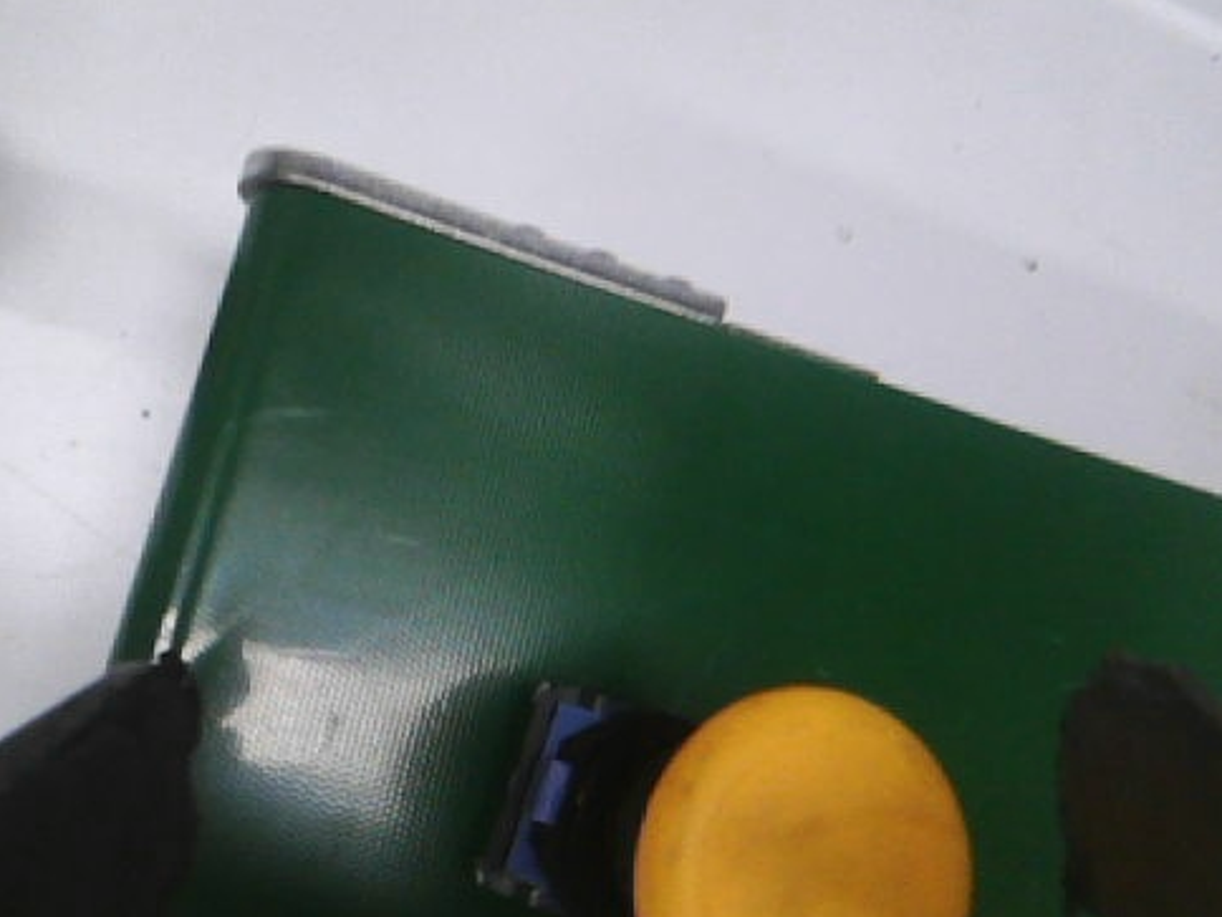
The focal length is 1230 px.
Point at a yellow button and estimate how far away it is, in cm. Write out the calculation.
Position in the image: (801, 852)
Edges: (634, 881), (970, 881)
Size in pixels = 970 - 634 = 336 px
Actual size: about 3.7 cm
Distance from the camera = focal length * actual size / size in pixels = 1230 * 3.7 / 336 = 13.5 cm
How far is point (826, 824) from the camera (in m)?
0.132
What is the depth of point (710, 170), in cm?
29.9
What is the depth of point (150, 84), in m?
0.257
